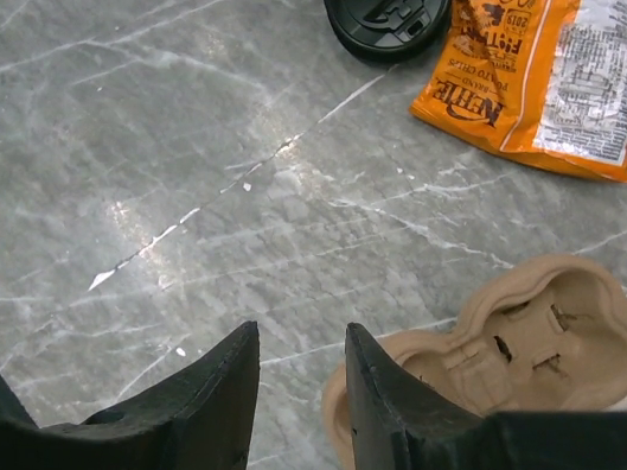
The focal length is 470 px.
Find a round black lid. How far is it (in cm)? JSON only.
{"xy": [384, 27], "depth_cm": 33.8}
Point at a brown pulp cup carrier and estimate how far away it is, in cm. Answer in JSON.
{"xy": [550, 337], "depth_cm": 34.1}
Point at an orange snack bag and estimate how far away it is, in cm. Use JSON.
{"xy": [537, 75], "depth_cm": 33.9}
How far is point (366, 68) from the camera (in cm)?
36.8
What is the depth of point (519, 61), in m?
0.335
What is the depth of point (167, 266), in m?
0.375
